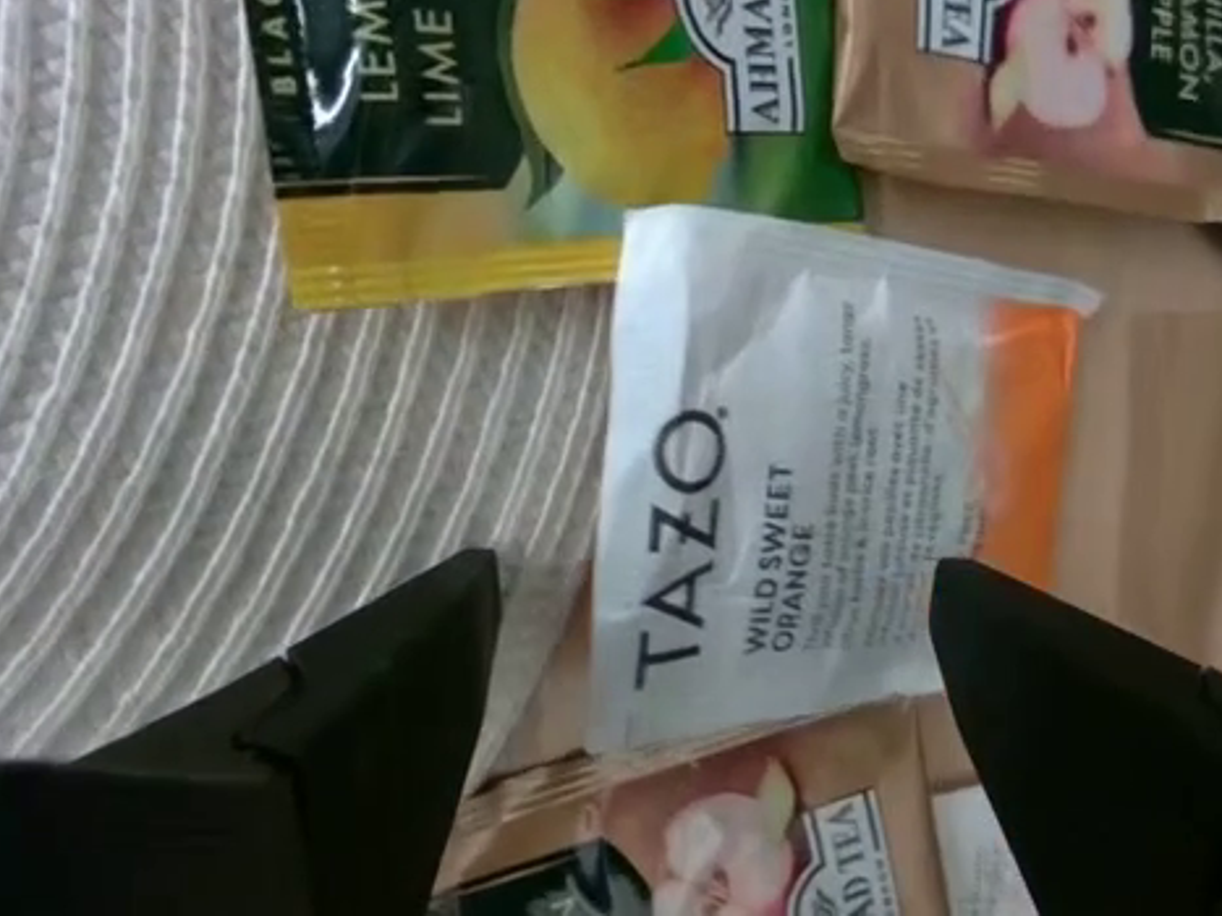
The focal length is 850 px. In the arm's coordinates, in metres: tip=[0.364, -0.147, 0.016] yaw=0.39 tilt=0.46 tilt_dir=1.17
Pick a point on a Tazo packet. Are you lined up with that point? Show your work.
Tazo packet: pixel (820, 498)
Where the gripper would land: (733, 600)
Offset right in the picture ≈ 0.011 m
Offset up in the picture ≈ 0.013 m
Picture right, in the arm's axes = (cos(yaw), sin(yaw)) = (cos(0.39), sin(0.39)) = (0.925, 0.380)
Picture up, in the arm's axes = (-sin(yaw), cos(yaw)) = (-0.380, 0.925)
Move = offset right × picture right + offset up × picture up = 0.011 × (0.925, 0.380) + 0.013 × (-0.380, 0.925) = (0.005, 0.016) m
Goal = tip + move = (0.364, -0.147) + (0.005, 0.016) = (0.369, -0.131) m
Length of the move = √(0.005² + 0.016²) = 0.017 m
Lined up (within 0.02 m)? 0.017 < 0.02, so yes
